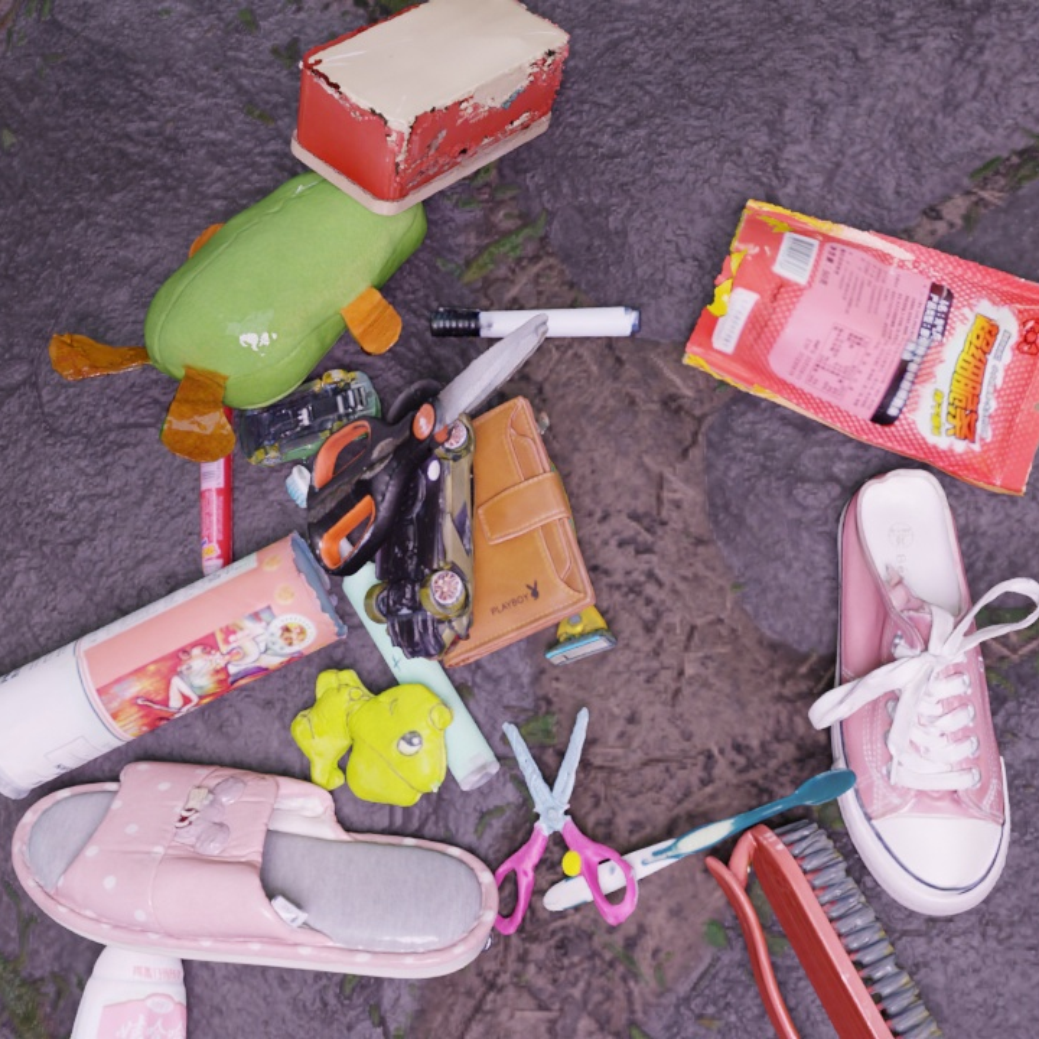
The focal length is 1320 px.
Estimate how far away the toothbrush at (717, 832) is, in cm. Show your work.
Edge pixels: (544, 903), (855, 777)
Physical span across the view ≈ 17.8 cm
Span in pixels = √((855 − 544)² + (903 − 777)²) = 336 px
Distance from the camera = focal length × physical span / span in pixels = 1320 × 17.8 / 336 = 69.9 cm
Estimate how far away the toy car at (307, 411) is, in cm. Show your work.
Edge pixels: (238, 451), (374, 386)
Physical span across the view ≈ 9.2 cm
Span in pixels = √((374 − 238)² + (451 − 386)²) = 151 px
Distance from the camera = focal length × physical span / span in pixels = 1320 × 9.2 / 151 = 80.4 cm
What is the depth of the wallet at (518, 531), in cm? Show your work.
Edge pixels: (516, 396), (482, 657)
Physical span across the view ≈ 15.2 cm
Span in pixels = √((516 − 482)² + (657 − 396)²) = 263 px
Distance from the camera = focal length × physical span / span in pixels = 1320 × 15.2 / 263 = 76.3 cm
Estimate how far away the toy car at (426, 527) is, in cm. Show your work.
Edge pixels: (421, 381), (419, 659)
Physical span across the view ≈ 15.5 cm
Span in pixels = √((421 − 419)² + (659 − 381)²) = 278 px
Distance from the camera = focal length × physical span / span in pixels = 1320 × 15.5 / 278 = 73.6 cm
